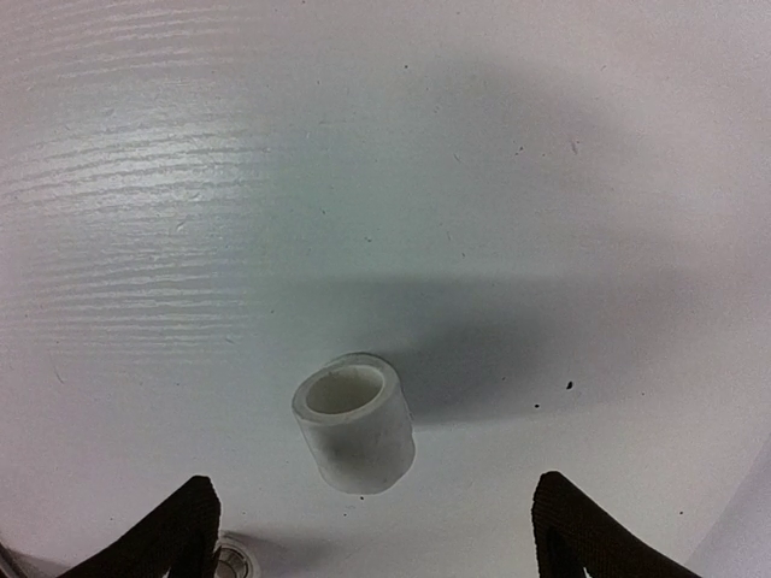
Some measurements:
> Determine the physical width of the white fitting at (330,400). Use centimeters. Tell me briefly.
The white fitting at (330,400) has a width of 3.2 centimetres.
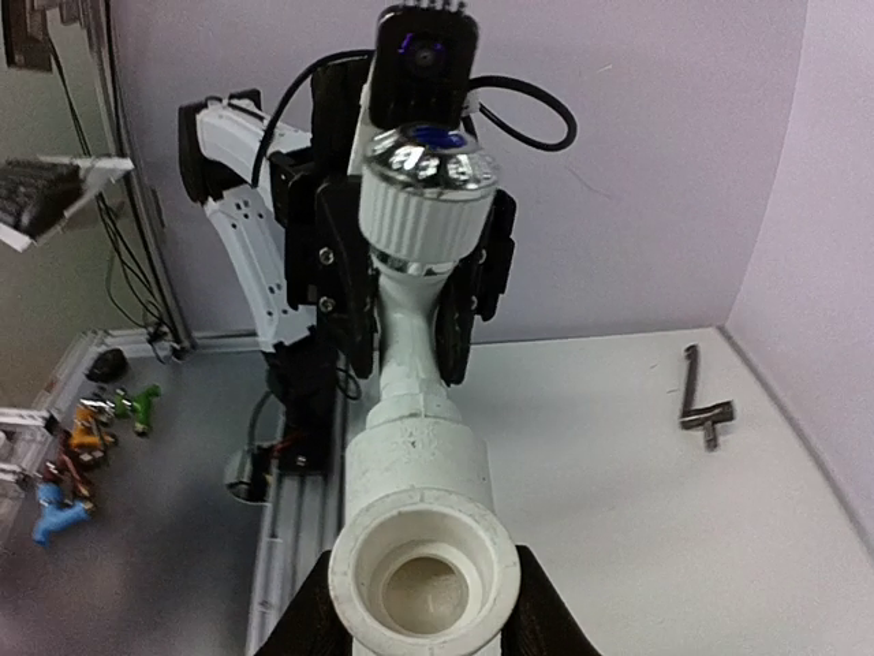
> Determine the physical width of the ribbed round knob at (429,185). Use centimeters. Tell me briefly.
The ribbed round knob at (429,185) has a width of 3.5 centimetres.
